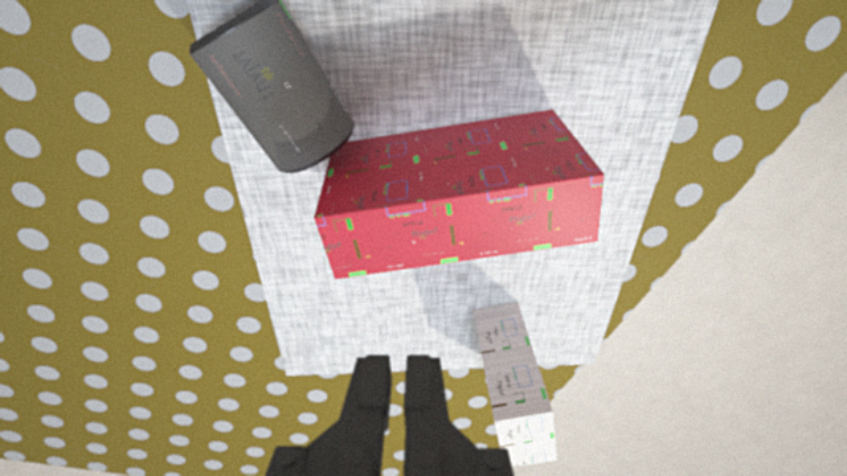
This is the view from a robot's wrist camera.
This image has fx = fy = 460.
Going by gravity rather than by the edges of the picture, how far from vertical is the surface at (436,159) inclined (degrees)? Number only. 0
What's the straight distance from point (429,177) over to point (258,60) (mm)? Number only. 140
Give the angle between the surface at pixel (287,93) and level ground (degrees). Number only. 27
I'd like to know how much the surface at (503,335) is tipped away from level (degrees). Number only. 90
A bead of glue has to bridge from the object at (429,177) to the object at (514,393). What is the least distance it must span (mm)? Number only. 174
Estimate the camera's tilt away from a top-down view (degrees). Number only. 36
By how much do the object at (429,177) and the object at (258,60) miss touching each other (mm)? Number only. 13
